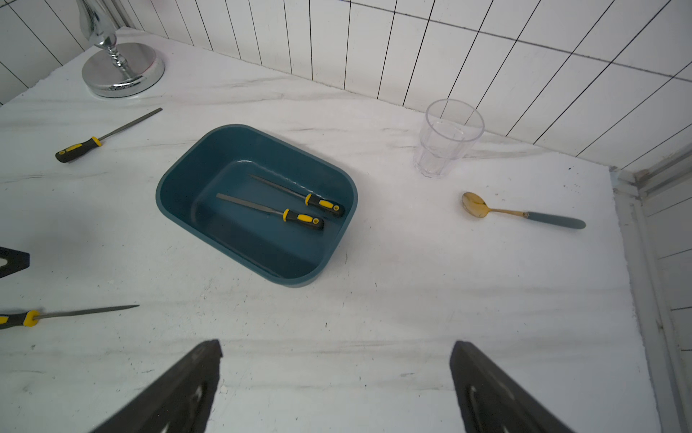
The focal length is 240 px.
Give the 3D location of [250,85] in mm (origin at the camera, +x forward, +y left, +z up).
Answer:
(525, 190, 264)

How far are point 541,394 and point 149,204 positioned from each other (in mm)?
575

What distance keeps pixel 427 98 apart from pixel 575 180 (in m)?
0.299

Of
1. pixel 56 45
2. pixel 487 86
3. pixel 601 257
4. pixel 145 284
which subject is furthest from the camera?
pixel 56 45

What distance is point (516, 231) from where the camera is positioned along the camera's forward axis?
37.7 centimetres

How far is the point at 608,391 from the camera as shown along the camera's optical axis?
281 mm

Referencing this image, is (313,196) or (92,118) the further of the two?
(92,118)

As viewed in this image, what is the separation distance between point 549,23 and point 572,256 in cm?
31.7

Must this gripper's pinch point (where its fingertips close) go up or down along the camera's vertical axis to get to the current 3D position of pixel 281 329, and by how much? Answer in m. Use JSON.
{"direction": "down", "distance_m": 0.079}

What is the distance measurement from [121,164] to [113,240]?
13.9cm

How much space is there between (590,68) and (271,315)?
0.566 m

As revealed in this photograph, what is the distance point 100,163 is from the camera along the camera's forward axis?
41.0 cm

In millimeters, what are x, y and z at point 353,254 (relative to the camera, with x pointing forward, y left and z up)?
(349, -22, -50)

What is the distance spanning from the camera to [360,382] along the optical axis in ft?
0.905

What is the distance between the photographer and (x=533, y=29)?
1.173 ft

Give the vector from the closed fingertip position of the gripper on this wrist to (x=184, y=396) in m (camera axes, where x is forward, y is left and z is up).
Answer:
(-0.023, 0.047, 0.000)

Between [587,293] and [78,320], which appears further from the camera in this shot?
[587,293]

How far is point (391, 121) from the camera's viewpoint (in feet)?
1.600

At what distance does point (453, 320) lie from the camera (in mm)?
311

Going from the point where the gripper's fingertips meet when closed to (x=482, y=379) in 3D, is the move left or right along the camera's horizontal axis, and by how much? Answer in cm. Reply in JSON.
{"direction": "right", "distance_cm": 4.6}

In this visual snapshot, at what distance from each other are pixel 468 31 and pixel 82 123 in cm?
70.6

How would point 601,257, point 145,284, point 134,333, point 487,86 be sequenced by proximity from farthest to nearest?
point 487,86, point 601,257, point 145,284, point 134,333

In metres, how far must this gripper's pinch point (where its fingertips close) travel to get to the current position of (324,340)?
0.220

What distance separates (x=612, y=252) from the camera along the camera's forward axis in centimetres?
36.6

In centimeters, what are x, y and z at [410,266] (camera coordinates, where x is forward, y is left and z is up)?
(34.3, -10.2, -6.6)

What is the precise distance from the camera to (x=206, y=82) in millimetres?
525
